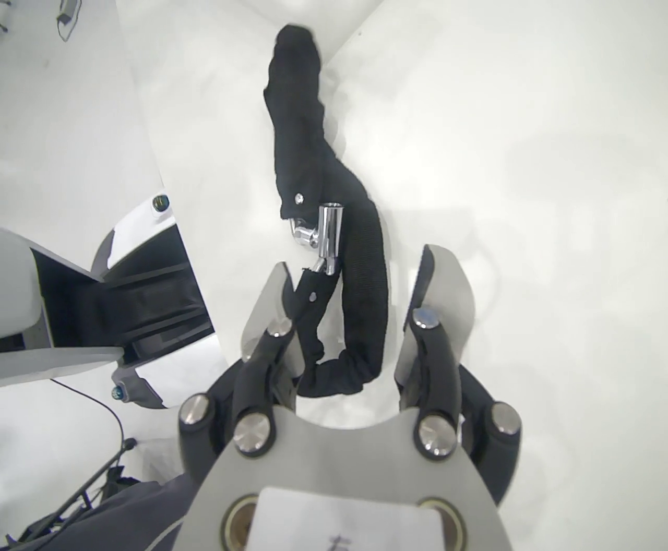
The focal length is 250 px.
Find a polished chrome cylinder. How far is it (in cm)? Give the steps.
Location: (330, 213)
Endpoints: (324, 269), (331, 203)
Size in pixels = √((331 − 324)² + (269 − 203)²) = 66 px
Real size ≈ 4.3 cm
Depth = focal length × real size / size in pixels = 250 × 4.3 / 66 = 16.3 cm
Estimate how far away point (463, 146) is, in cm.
16.2
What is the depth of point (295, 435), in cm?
5.9
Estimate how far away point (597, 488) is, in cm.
13.5
